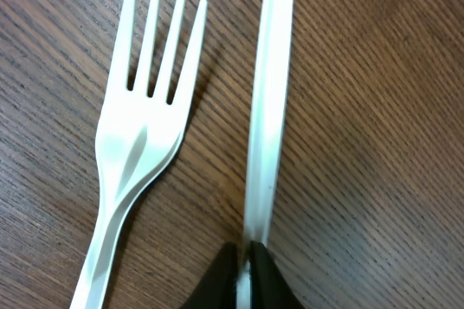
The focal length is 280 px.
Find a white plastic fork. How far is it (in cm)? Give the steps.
Pixel: (143, 122)
Opposite edges: (95, 146), (169, 162)
Apparent span = √((169 - 95)² + (162 - 146)²) = 76 px
Physical span ≈ 2.4 cm
Distance from the camera = focal length · physical span / apparent span = 280 · 2.4 / 76 = 8.8 cm
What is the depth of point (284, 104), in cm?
9.9
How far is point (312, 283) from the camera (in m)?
0.115
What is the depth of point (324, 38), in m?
0.097
